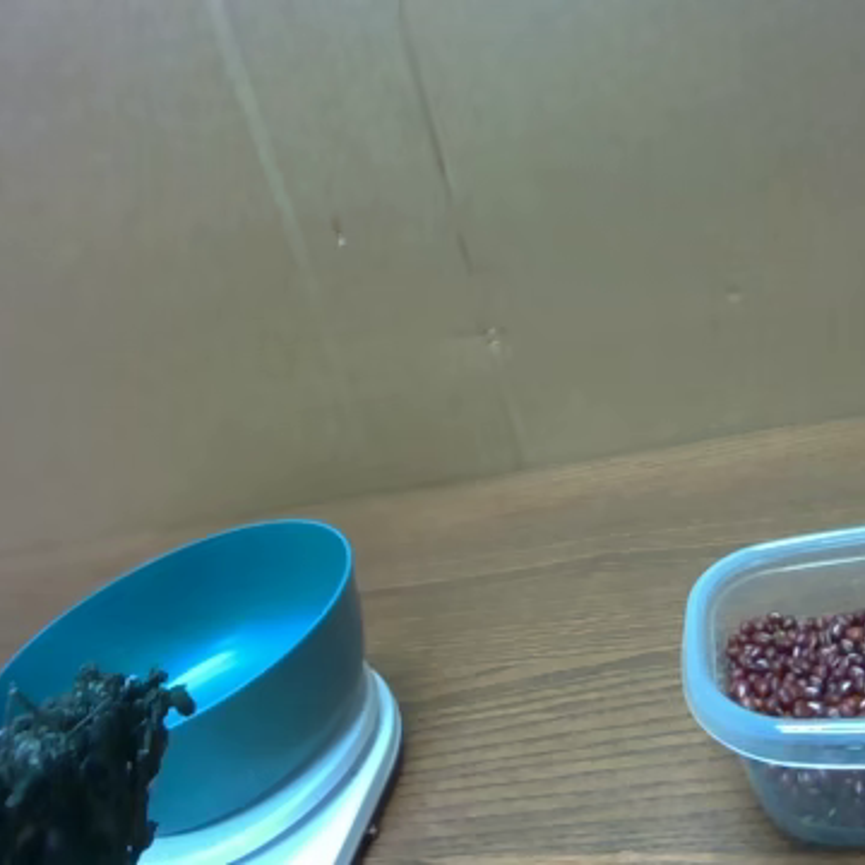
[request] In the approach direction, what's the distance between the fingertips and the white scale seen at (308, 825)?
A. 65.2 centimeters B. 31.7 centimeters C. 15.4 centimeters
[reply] C
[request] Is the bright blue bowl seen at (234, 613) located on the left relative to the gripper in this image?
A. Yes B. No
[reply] A
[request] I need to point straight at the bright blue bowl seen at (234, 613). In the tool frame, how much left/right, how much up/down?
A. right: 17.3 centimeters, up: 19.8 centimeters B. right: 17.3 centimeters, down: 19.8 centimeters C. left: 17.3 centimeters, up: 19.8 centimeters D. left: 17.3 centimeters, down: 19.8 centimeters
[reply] D
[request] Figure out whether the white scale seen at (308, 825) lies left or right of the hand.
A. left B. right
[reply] A
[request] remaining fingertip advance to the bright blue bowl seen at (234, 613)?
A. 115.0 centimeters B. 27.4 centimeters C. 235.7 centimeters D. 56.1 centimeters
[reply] B
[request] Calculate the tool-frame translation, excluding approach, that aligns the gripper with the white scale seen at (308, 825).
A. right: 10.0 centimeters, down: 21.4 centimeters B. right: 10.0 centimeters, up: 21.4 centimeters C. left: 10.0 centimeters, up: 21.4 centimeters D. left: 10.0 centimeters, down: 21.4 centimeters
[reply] D
